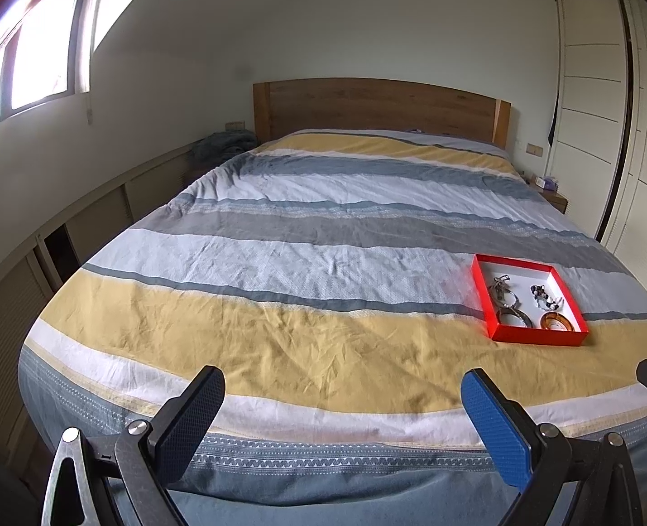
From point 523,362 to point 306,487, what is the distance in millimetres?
341

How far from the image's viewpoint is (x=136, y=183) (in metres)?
1.34

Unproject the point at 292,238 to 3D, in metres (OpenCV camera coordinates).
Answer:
(-0.071, -0.057, 0.642)

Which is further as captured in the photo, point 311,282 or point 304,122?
point 304,122

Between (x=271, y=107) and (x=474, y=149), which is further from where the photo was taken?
(x=271, y=107)

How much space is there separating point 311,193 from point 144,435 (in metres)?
0.89

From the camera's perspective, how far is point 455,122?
5.445 ft

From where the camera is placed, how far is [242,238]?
2.105ft

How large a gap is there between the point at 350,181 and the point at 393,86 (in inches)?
45.80

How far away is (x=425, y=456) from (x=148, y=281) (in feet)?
1.82

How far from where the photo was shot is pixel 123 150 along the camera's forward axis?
1178 mm

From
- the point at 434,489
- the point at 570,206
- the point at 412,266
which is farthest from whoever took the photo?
the point at 570,206

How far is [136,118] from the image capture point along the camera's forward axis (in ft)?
3.95

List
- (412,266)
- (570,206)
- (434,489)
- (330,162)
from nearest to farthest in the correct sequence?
(434,489) → (412,266) → (330,162) → (570,206)

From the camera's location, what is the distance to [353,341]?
37.6 centimetres

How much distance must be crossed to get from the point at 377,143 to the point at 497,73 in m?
1.21

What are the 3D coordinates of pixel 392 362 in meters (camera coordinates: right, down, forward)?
(0.091, 0.131, 0.345)

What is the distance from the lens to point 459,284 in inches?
18.89

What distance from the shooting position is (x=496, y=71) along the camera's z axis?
1.41m

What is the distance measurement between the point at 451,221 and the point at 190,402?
2.561ft

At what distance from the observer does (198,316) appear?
0.41 meters

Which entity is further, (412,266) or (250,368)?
(412,266)

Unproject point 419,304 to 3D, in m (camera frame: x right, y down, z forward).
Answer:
(0.157, 0.067, 0.436)
